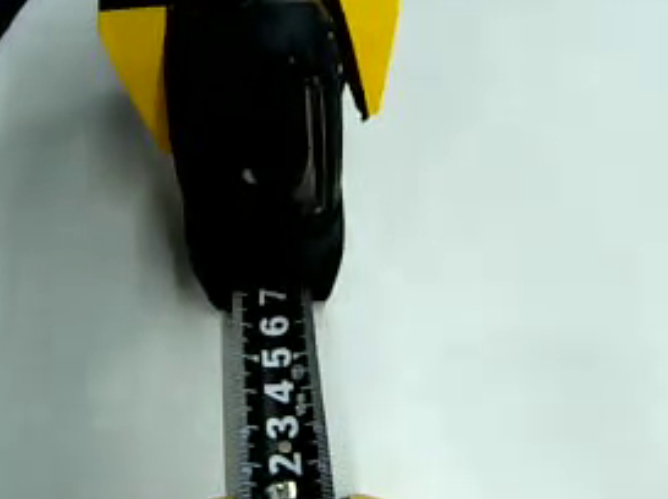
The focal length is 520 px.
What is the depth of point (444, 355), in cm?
15.1
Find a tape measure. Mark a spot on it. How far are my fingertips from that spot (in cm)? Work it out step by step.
Where the fingertips would meet: pixel (308, 479), depth ≈ 12.5 cm
Tape measure: pixel (282, 487), depth ≈ 11.4 cm
Forward = object depth − fingertip depth = 11.4 − 12.5 = -1.1 cm
Right of the fingertips ≈ -0.7 cm
Down from the fingertips ≈ -0.3 cm
Straight-line distance = √(forward² + right² + down²) = √((-1.1)² + (-0.7)² + (-0.3)²) = 1.3 cm
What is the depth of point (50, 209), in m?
0.194
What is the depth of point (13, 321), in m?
0.161
